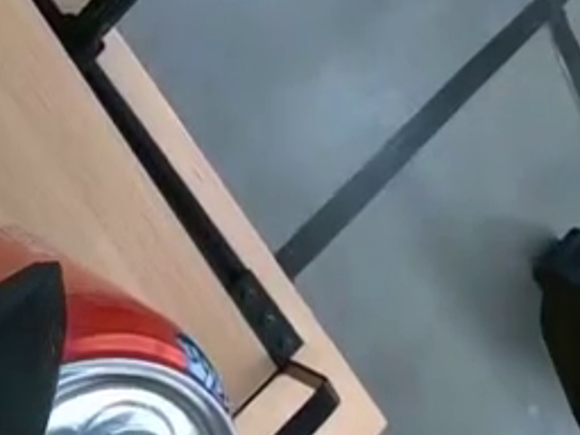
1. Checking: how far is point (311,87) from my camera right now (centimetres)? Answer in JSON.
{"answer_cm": 147.0}
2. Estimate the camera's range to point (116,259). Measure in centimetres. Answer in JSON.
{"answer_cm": 23.9}
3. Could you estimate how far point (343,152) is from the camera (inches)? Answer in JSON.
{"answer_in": 60.6}
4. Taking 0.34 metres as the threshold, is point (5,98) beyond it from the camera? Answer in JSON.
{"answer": false}
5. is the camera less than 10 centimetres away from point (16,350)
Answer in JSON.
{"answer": true}
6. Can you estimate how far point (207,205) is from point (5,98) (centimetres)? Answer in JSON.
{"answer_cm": 20.9}
